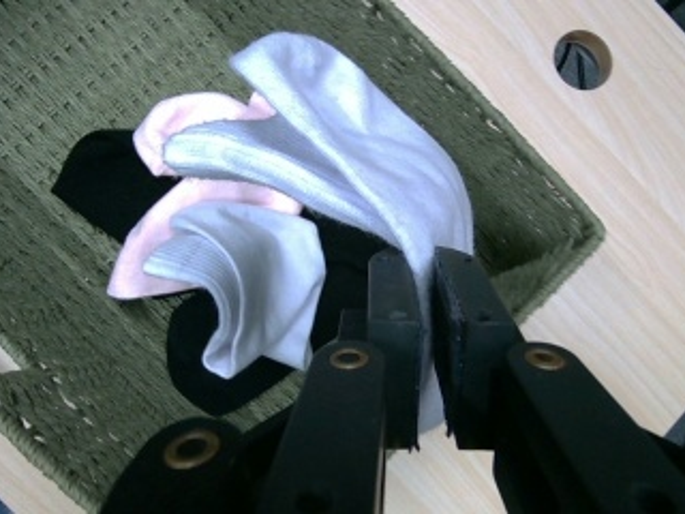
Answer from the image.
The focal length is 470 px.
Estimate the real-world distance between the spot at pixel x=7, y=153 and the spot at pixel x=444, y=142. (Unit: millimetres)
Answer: About 289 mm.
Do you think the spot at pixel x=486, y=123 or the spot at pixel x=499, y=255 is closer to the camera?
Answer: The spot at pixel x=486, y=123.
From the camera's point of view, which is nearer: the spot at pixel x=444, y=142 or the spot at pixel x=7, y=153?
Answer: The spot at pixel x=444, y=142.
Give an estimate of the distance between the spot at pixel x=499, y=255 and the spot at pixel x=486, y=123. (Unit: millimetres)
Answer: About 125 mm.
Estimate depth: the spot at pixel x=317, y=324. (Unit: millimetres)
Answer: About 318 mm.
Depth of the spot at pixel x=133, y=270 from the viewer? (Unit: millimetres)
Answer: About 290 mm.
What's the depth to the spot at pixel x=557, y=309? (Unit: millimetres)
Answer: About 336 mm.
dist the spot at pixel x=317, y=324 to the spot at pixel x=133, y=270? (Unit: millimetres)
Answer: About 118 mm.
